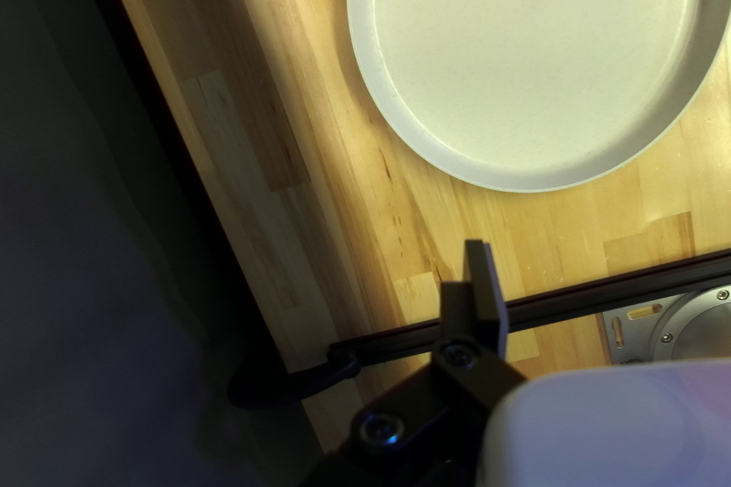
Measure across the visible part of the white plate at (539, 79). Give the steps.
True size ≈ 22.5 cm
Opposite edges: (370, 93), (696, 93)
Apparent size = 696 - 370 = 326 px
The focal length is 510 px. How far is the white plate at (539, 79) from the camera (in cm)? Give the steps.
Distance from the camera = focal length × true size / apparent size = 510 × 22.5 / 326 = 35.2 cm
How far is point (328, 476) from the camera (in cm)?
8.8
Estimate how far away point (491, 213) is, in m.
0.40
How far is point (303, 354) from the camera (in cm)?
45.1
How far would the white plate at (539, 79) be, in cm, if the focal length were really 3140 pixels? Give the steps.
Distance from the camera = focal length × true size / apparent size = 3140 × 22.5 / 326 = 216.7 cm
